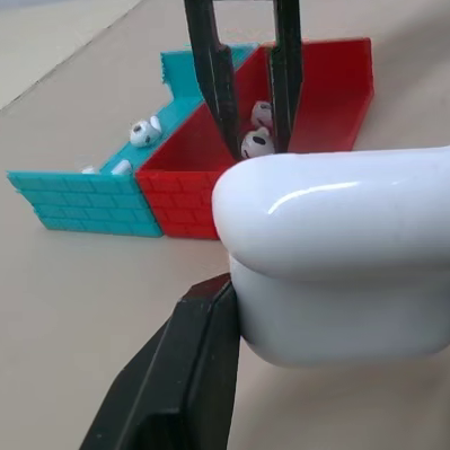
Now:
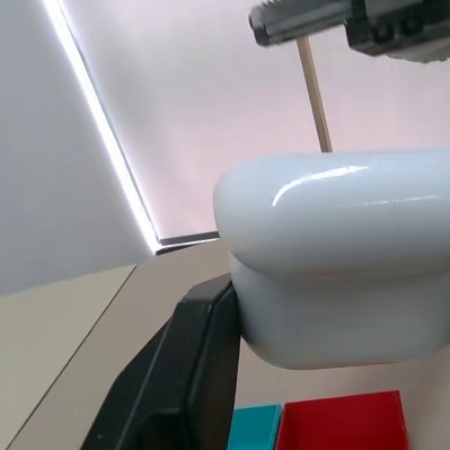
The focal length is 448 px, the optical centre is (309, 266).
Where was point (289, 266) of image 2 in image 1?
moved
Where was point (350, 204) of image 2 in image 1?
moved
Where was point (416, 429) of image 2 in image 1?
[387, 91]
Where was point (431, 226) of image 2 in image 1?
moved
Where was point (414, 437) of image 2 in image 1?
[382, 96]
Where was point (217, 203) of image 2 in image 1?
moved
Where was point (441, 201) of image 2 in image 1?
moved
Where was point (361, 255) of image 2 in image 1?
moved
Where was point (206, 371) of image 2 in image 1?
on the gripper
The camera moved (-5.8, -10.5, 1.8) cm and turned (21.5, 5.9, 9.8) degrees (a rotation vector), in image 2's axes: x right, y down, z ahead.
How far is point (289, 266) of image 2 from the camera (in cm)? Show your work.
Match in image 1: it moved, so can't triangulate
Depth by eye: about 7.4 cm
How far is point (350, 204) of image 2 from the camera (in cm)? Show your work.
Match in image 1: it moved, so can't triangulate
Depth by eye: about 7.0 cm
